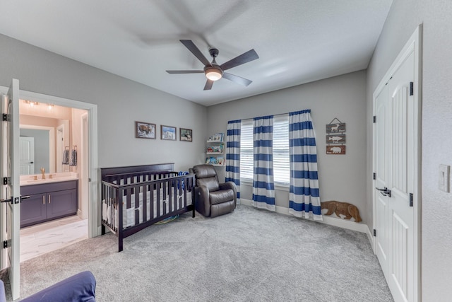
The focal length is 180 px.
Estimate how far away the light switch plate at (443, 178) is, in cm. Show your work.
Edge pixels: (444, 164), (444, 192)
Actual span: about 13.3 cm
Span in the image = 192 - 164 = 28 px
Distance = focal length * actual span / span in the image = 180 * 13.3 / 28 = 85.5 cm
